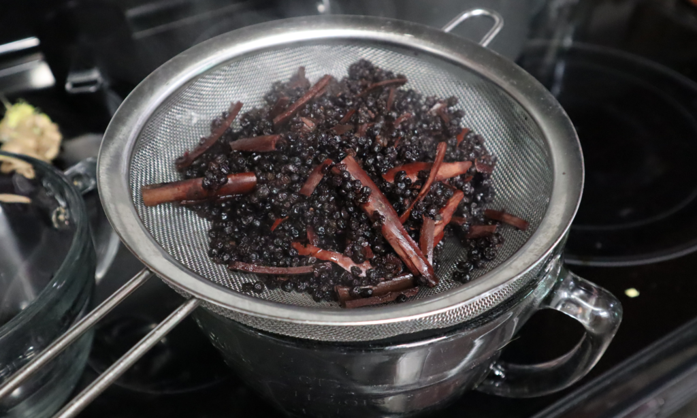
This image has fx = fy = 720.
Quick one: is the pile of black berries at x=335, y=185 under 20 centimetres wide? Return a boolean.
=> true
